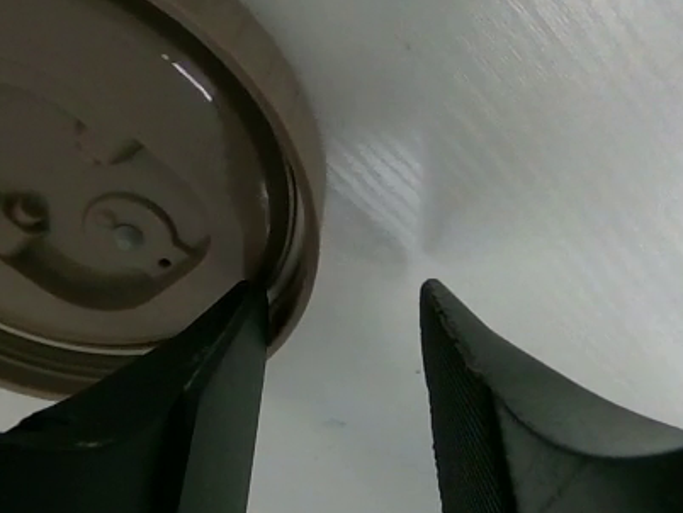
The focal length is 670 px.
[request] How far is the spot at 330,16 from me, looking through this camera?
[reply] 11.7 cm
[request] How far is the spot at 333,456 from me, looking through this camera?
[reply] 21.0 cm
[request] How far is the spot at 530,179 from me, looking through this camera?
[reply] 13.8 cm
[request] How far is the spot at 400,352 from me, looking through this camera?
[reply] 17.6 cm
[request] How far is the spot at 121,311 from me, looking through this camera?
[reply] 16.0 cm
